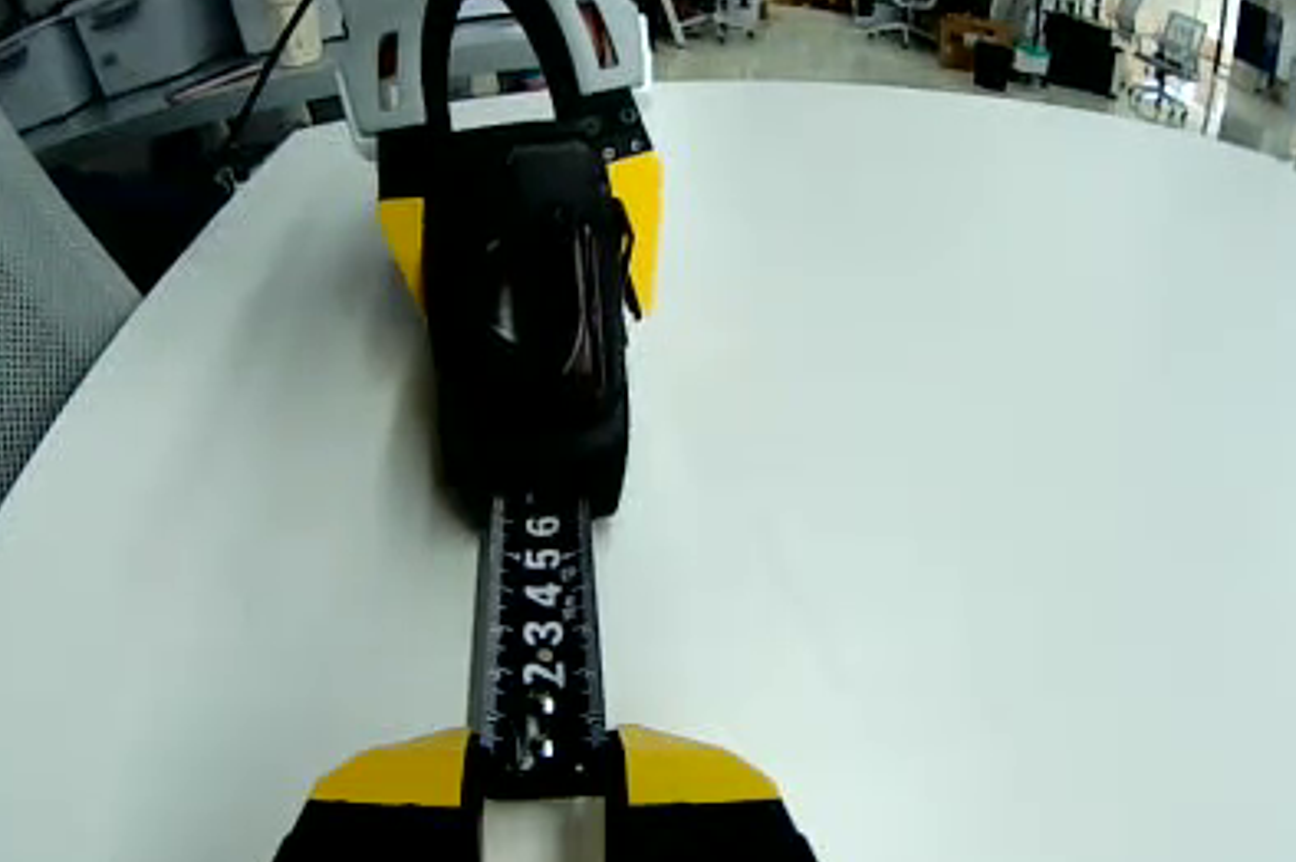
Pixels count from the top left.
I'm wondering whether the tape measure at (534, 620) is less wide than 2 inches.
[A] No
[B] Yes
[B]
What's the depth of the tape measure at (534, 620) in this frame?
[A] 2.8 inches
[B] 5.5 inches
[B]
